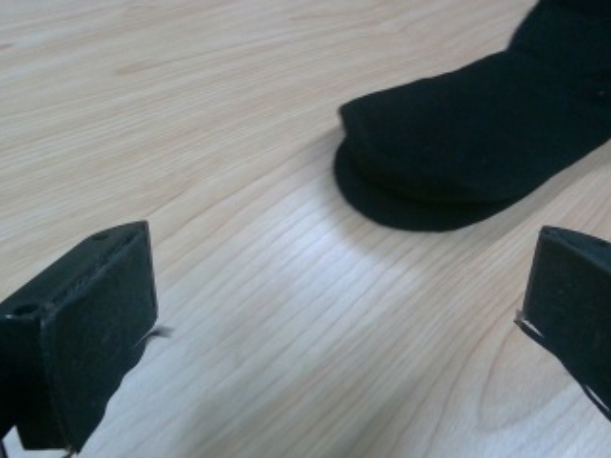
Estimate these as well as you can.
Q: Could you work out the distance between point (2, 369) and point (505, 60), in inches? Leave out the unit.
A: 10.4
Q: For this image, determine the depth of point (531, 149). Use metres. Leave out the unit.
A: 0.189
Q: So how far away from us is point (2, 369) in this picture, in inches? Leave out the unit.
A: 2.3
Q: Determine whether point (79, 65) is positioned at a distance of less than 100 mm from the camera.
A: no
